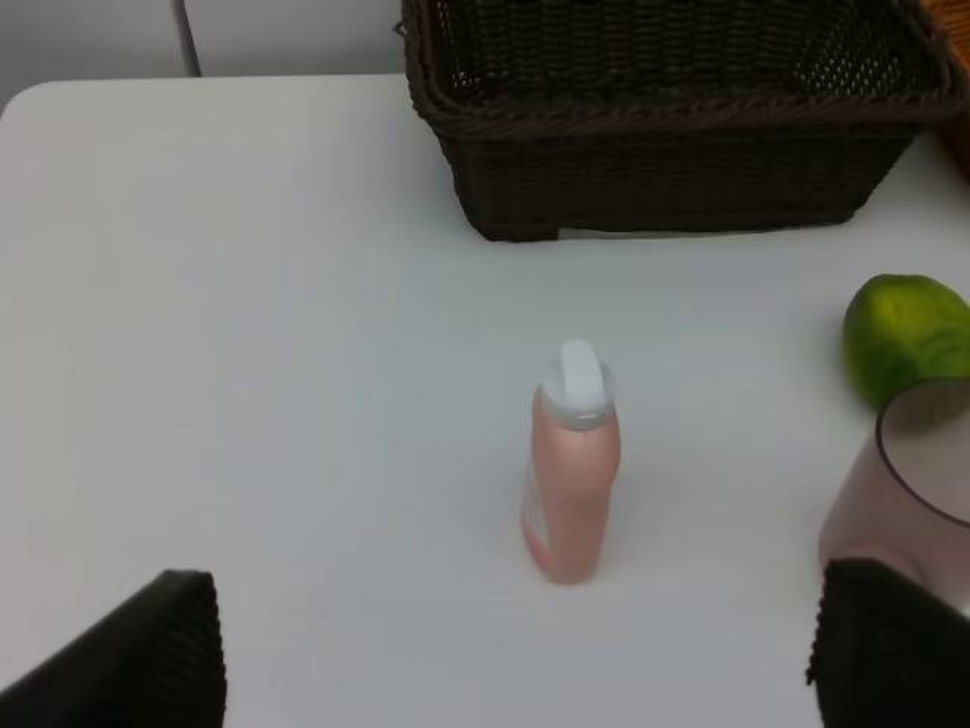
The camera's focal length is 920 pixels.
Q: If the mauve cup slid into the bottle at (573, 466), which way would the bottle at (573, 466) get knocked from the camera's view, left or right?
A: left
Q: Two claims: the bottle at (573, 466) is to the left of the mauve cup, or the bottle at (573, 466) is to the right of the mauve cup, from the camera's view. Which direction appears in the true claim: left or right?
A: left
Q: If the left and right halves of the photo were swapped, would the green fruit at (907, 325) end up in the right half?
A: no
